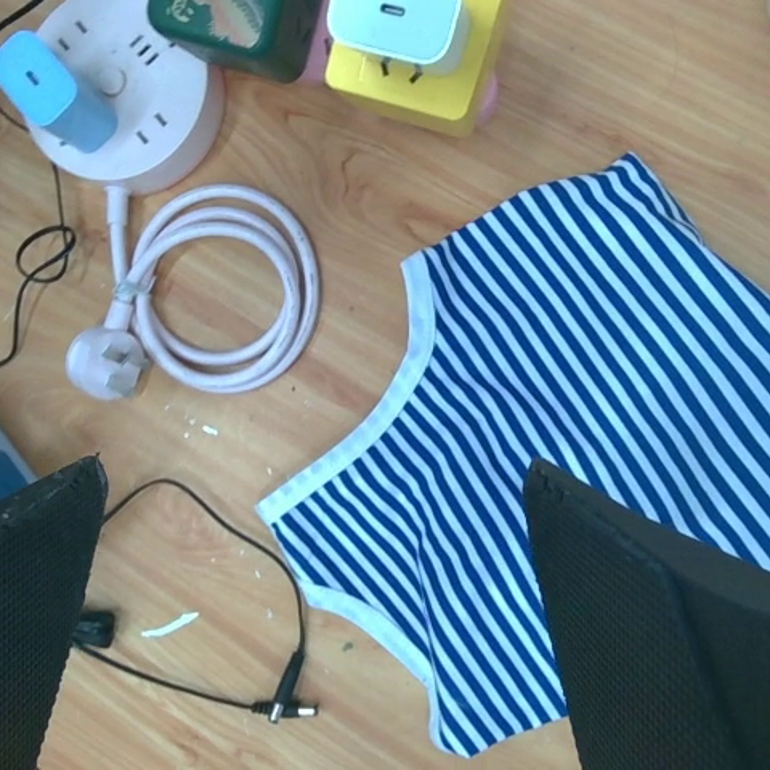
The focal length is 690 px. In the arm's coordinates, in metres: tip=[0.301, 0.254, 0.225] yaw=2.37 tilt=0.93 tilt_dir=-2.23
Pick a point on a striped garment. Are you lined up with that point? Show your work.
Striped garment: pixel (603, 356)
Where the gripper would land if lowered straight down: (385, 443)
Offset right in the picture ≈ 0.103 m
Offset up in the picture ≈ 0.042 m
Picture right, in the arm's axes = (cos(yaw), sin(yaw)) = (cos(2.37), sin(2.37)) = (-0.717, 0.697)
Picture up, in the arm's axes = (-sin(yaw), cos(yaw)) = (-0.697, -0.717)
Move = offset right × picture right + offset up × picture up = 0.103 × (-0.717, 0.697) + 0.042 × (-0.697, -0.717) = (-0.103, 0.042) m
Goal = tip + move = (0.301, 0.254) + (-0.103, 0.042) = (0.198, 0.296) m
Length of the move = √((-0.103)² + 0.042²) = 0.111 m
Lined up (within 0.02 m)? 0.111 ≥ 0.02, so no
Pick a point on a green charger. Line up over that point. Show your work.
Green charger: pixel (249, 36)
Where the gripper would land if lowered straight down: (385, 443)
Offset right in the picture ≈ -0.049 m
Offset up in the picture ≈ 0.165 m
Picture right, in the arm's axes = (cos(yaw), sin(yaw)) = (cos(2.37), sin(2.37)) = (-0.717, 0.697)
Picture up, in the arm's axes = (-sin(yaw), cos(yaw)) = (-0.697, -0.717)
Move = offset right × picture right + offset up × picture up = -0.049 × (-0.717, 0.697) + 0.165 × (-0.697, -0.717) = (-0.080, -0.152) m
Goal = tip + move = (0.301, 0.254) + (-0.080, -0.152) = (0.221, 0.102) m
Length of the move = √((-0.080)² + (-0.152)²) = 0.172 m
Lined up before the move (within 0.02 m)? 0.172 ≥ 0.02, so no
